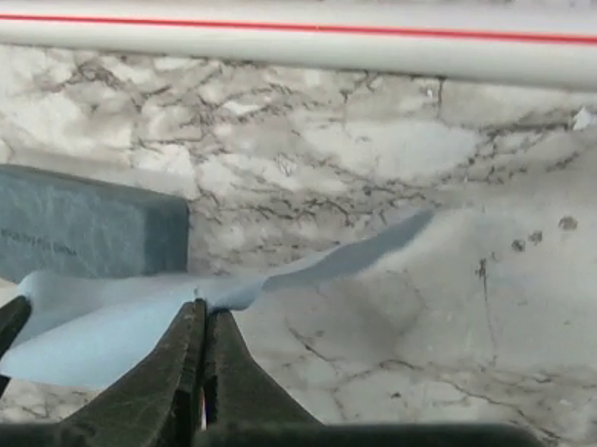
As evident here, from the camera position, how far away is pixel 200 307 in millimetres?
141

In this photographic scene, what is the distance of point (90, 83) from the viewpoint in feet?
1.113

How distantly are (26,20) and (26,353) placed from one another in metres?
0.208

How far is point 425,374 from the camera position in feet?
0.862

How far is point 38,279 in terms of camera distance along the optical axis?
9.06 inches

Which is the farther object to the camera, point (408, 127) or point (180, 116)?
point (180, 116)

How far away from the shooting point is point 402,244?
26.1 cm

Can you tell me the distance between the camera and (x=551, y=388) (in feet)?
0.785

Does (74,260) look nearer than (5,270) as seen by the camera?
Yes

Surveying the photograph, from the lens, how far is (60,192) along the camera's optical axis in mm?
312

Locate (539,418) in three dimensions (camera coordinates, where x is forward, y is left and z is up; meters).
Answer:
(0.242, -0.094, -0.077)

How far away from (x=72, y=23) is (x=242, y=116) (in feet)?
0.342

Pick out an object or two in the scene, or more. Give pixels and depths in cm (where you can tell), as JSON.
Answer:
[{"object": "cloth", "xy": [124, 315]}, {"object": "grey-blue rectangular case", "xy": [72, 221], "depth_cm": 31.0}]

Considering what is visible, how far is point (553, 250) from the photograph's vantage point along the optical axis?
23.3 centimetres

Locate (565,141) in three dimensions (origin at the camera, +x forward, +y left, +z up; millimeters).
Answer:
(228, -96, 30)

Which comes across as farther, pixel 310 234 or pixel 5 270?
pixel 5 270

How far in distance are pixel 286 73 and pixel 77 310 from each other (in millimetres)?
141

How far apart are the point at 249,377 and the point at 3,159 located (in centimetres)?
35.5
